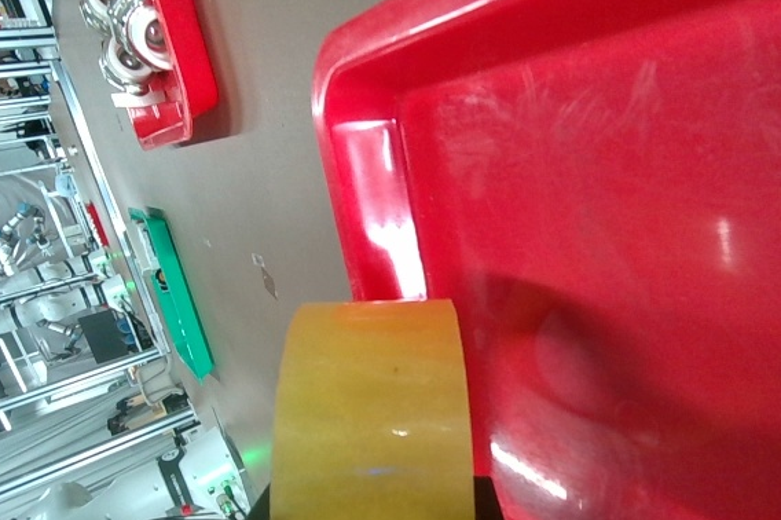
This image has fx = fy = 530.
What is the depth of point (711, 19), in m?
0.115
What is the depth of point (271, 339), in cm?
54.7
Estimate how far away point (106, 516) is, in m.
1.044
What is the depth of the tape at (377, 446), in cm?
12.3
